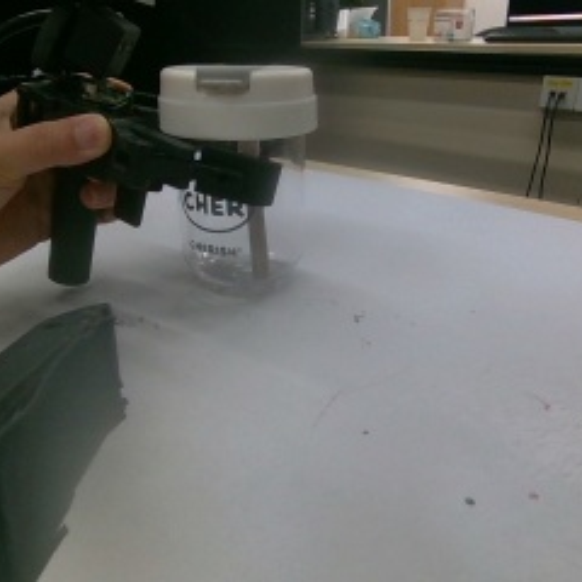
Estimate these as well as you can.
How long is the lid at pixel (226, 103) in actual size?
about 0.078m
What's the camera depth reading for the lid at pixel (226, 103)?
about 0.244m
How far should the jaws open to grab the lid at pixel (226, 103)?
about 0.032m
